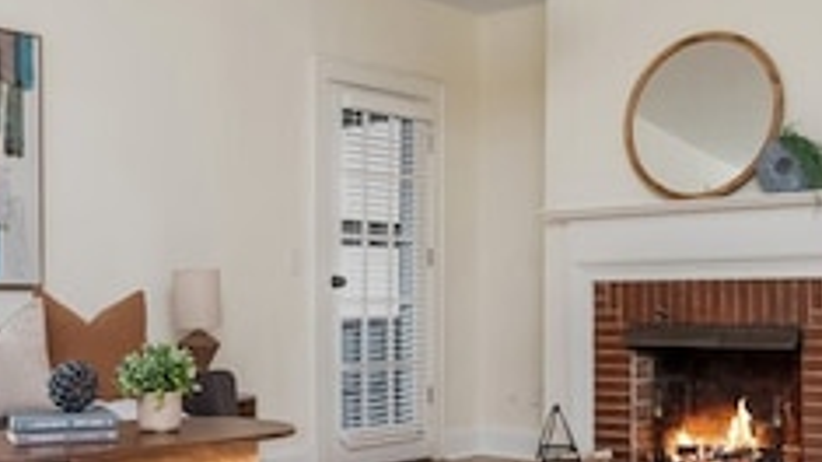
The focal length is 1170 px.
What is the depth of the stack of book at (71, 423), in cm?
272.5
